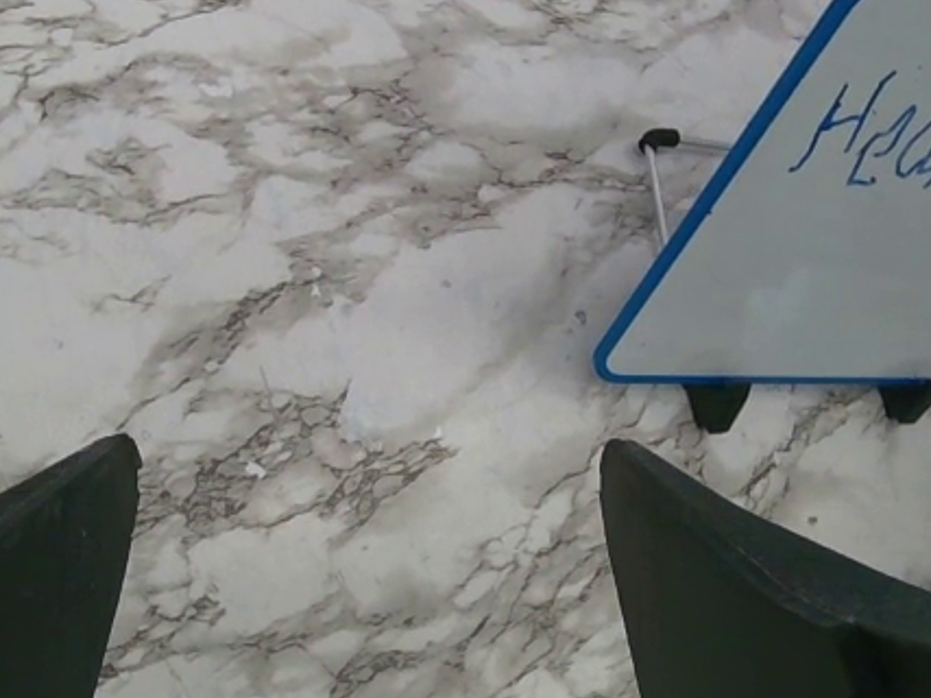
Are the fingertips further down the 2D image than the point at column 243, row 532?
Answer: no
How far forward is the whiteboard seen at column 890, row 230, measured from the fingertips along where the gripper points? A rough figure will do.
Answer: about 19 centimeters
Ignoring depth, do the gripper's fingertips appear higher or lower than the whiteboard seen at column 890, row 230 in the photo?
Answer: lower
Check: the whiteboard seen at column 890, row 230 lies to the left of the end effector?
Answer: no
